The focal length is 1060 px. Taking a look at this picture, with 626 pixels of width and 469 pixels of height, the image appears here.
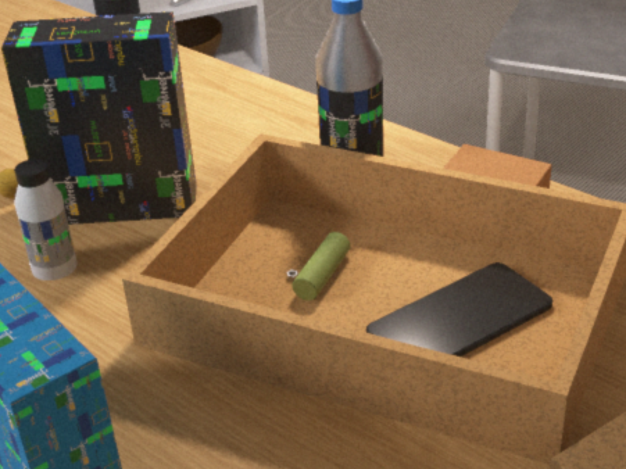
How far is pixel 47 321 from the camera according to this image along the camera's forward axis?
2.357 ft

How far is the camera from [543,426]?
788 mm

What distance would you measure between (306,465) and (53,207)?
14.00 inches

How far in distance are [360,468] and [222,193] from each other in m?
0.322

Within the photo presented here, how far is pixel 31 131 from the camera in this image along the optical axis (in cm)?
103.9

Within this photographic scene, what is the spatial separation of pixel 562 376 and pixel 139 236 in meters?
0.482

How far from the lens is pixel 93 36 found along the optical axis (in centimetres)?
99.5

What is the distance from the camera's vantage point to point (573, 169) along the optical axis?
2663 millimetres

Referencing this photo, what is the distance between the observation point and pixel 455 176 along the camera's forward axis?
3.296 ft

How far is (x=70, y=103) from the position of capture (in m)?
1.023

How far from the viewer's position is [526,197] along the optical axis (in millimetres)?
983

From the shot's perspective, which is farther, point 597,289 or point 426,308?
point 426,308

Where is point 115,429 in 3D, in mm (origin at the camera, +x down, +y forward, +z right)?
(159, 860, -160)

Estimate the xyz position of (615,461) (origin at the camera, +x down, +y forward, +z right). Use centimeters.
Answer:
(15.8, 74.0, 21.1)

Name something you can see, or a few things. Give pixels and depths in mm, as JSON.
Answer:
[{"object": "bottle", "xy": [350, 81], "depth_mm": 1034}]

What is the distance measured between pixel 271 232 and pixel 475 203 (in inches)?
8.17
